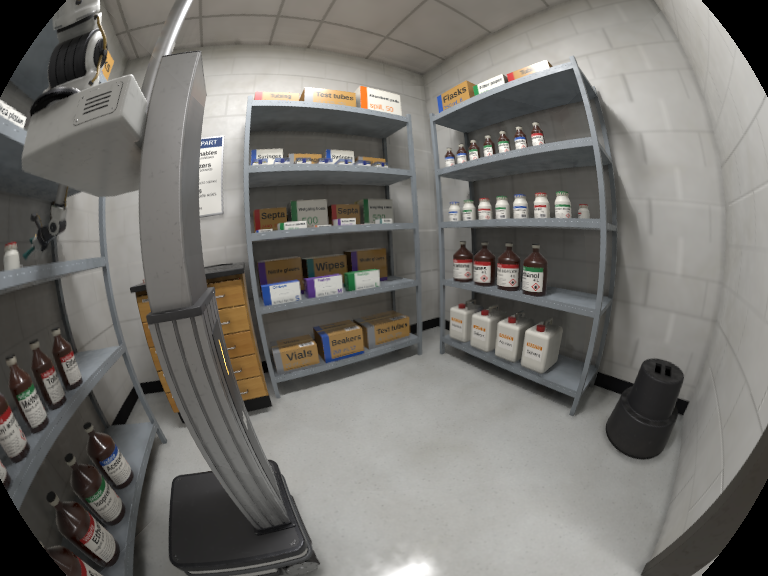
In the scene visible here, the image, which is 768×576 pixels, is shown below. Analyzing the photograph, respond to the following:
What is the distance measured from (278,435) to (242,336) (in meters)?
0.575

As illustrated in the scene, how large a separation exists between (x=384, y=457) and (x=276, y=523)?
0.665 m

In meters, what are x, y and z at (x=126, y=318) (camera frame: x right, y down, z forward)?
(-1.889, 0.224, 1.212)

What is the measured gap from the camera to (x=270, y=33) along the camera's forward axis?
1.205 meters

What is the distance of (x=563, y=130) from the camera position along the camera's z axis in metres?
1.188

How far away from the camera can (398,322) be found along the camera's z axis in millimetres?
2003

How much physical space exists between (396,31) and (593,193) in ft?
6.513

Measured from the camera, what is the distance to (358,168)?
1.566m

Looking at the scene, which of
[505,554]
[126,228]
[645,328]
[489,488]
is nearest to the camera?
[505,554]

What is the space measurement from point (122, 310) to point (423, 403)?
2227 mm

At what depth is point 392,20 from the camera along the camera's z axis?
125.7cm

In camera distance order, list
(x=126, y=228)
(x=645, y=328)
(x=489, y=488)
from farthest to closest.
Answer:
(x=126, y=228)
(x=645, y=328)
(x=489, y=488)

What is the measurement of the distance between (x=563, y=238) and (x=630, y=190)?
580mm

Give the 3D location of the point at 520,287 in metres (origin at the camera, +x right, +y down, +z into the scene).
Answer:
(0.911, -0.003, 1.561)

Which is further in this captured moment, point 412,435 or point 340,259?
point 340,259

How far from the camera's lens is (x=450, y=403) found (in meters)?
1.410

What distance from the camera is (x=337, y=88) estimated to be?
175.2cm

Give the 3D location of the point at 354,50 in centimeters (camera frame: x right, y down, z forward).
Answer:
(-27.1, -218.5, 165.4)

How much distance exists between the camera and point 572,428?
974 mm

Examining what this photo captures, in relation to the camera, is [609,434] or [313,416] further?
[313,416]

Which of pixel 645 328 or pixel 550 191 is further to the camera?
pixel 550 191

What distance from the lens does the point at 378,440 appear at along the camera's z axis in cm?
115.2

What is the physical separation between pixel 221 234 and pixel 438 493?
197.3 cm
